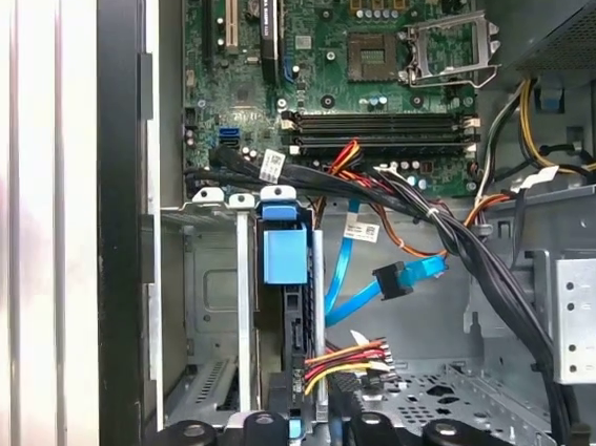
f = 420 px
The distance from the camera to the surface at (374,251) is 36.6 cm.
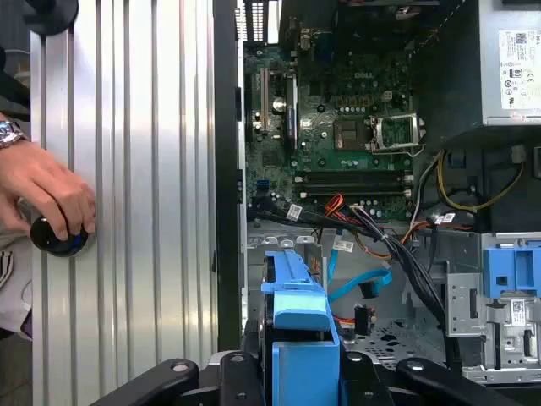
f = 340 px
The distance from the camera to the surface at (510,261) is 30.9 cm.
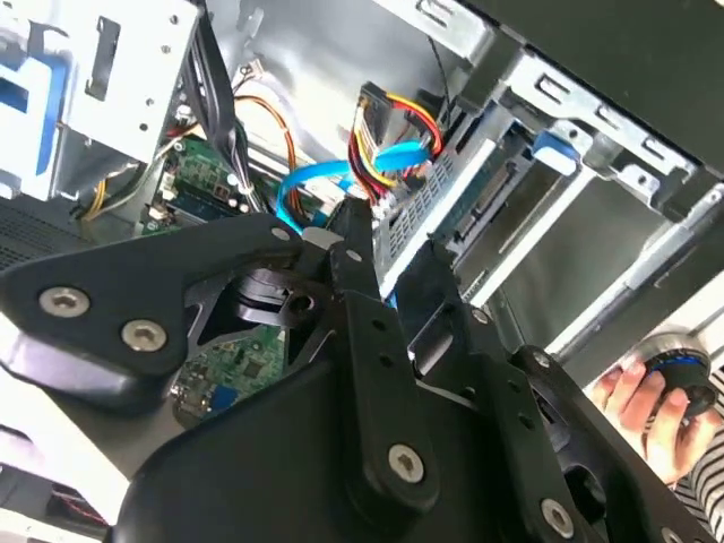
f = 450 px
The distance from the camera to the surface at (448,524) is 6.5 cm.
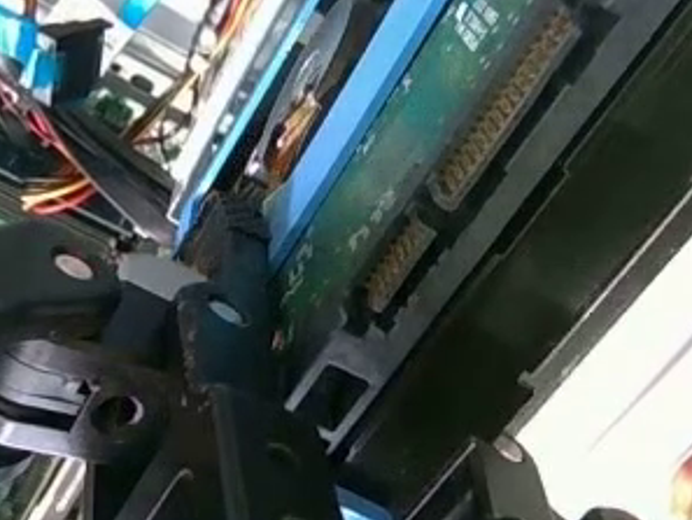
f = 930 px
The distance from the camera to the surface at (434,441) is 12.6 cm.
